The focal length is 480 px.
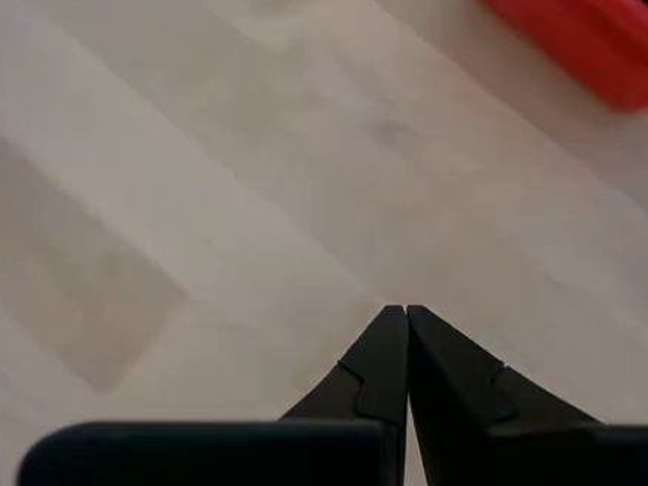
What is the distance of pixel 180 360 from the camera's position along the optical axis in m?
0.180

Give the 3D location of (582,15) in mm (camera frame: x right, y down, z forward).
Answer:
(89, -78, 157)

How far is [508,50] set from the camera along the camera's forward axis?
0.197 meters

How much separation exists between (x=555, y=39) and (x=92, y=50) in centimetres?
18.5

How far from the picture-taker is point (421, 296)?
181mm

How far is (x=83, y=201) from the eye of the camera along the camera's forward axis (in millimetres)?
191

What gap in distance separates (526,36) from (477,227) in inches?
3.22

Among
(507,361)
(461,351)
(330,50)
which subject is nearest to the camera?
(461,351)

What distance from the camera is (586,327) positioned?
177 millimetres

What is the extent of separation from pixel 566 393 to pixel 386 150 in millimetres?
116

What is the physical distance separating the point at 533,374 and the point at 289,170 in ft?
0.403

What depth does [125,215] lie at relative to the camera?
189mm

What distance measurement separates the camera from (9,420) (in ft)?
0.583

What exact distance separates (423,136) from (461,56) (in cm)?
4.0

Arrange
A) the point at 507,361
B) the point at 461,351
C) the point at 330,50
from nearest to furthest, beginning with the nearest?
1. the point at 461,351
2. the point at 507,361
3. the point at 330,50

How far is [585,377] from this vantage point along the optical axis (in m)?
0.174

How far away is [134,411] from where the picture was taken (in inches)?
6.97

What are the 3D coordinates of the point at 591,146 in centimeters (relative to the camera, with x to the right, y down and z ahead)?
(11.1, -4.0, 18.9)

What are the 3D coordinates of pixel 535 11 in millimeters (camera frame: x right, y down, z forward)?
(78, -86, 171)

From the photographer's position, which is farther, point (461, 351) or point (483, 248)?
point (483, 248)

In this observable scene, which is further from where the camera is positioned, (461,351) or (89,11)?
(89,11)

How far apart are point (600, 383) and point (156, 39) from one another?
0.733 ft

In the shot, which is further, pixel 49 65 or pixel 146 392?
pixel 49 65
